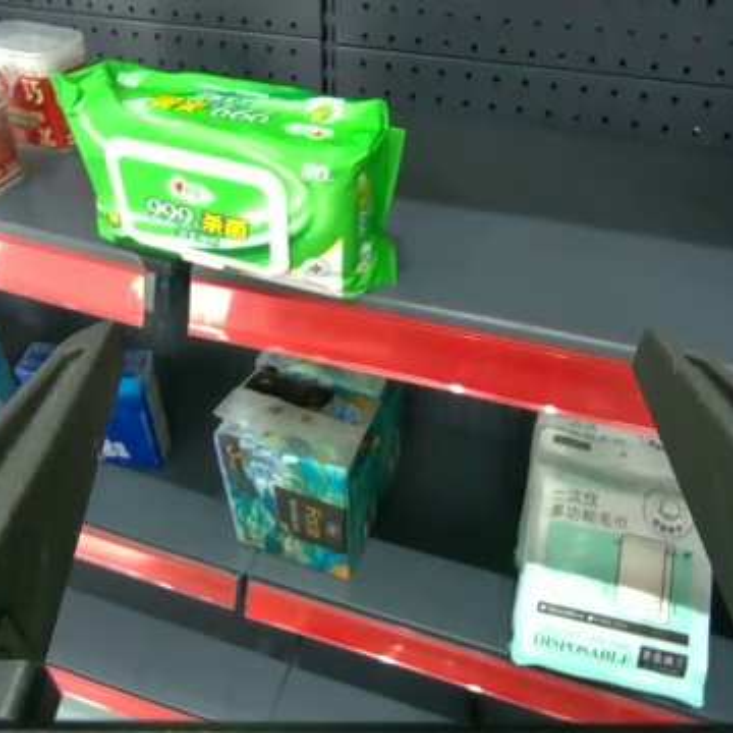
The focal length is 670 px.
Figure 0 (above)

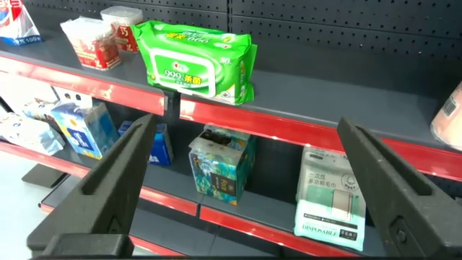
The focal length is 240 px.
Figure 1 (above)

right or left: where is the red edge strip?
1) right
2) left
2)
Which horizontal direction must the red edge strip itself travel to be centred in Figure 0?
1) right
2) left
2)
